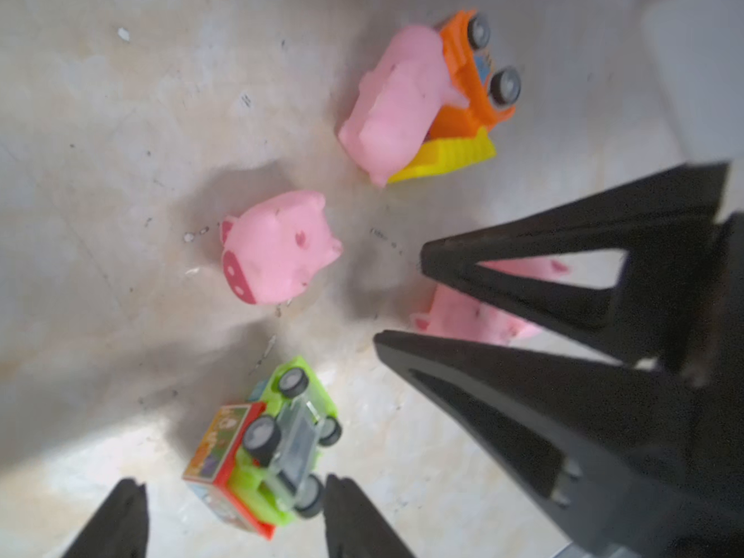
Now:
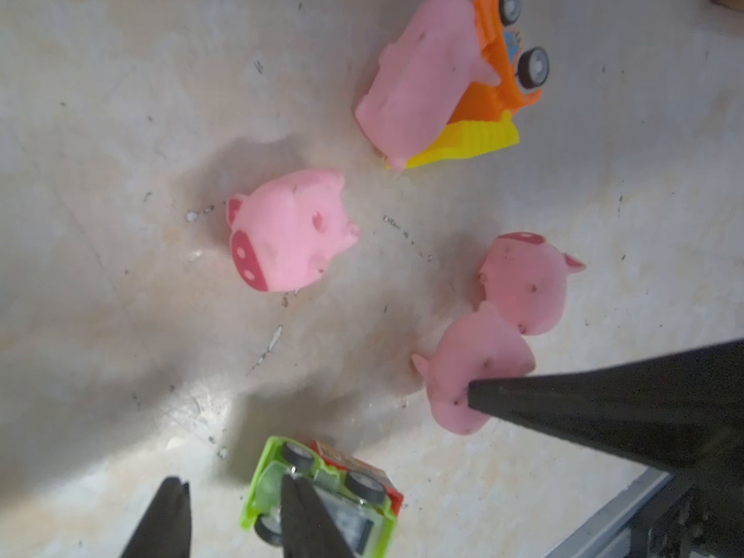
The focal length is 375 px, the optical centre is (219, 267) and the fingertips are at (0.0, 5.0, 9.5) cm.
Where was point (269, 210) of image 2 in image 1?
[254, 231]
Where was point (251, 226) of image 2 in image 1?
[238, 246]
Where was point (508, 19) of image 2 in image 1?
[477, 45]
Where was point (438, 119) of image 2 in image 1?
[413, 140]
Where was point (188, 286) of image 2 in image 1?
[187, 301]
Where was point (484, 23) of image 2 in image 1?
[454, 50]
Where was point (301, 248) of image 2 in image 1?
[285, 264]
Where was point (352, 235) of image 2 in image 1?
[334, 250]
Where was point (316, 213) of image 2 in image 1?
[299, 231]
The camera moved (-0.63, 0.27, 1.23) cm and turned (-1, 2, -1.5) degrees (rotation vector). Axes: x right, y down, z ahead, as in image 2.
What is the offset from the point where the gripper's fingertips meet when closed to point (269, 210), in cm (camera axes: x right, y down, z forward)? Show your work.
In image 1: (254, 231)
Lens distortion: small
With the camera's turn undone = (254, 231) rotated by (1, -2, 1.5) degrees = (242, 225)
Parallax in x = 242 − 269 = -27 px
Pixels from centre = 242 − 219 = 23 px
Depth = (focal length × move right − pixels from centre × move ahead) / parallax = (375 × (-0.63) − 23 × 1.23) / (-27) = (-236.25 − 28.29) / (-27) = -264.54 / (-27) = 9.8 cm
Right of the camera = (x − centre x) × depth / focal length = (269 − 219) × 9.8 / 375 = 1.3 cm
Down from the camera = (y − centre y) × depth / focal length = (210 − 267) × 9.8 / 375 = -1.5 cm
From the fingertips = (right, down, depth) − fingertips = (1.3, -1.5, 9.8) − (0.0, 5.0, 9.5) = (1.3, -6.5, 0.3) cm
Between the fingers? no
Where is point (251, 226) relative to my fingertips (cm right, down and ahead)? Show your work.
In image 1: (238, 246)
Lens distortion: small
With the camera's turn undone = (238, 246) rotated by (1, -2, 1.5) degrees = (226, 240)
Parallax in x = 226 − 251 = -25 px
Pixels from centre = 226 − 219 = 7 px
Depth = (focal length × move right − pixels from centre × move ahead) / parallax = (375 × (-0.63) − 7 × 1.23) / (-25) = (-236.25 − 8.61) / (-25) = -244.86 / (-25) = 9.8 cm
Right of the camera = (x − centre x) × depth / focal length = (251 − 219) × 9.8 / 375 = 0.8 cm
Down from the camera = (y − centre y) × depth / focal length = (226 − 267) × 9.8 / 375 = -1.1 cm
From the fingertips = (right, down, depth) − fingertips = (0.8, -1.1, 9.8) − (0.0, 5.0, 9.5) = (0.8, -6.1, 0.3) cm
Between the fingers? no
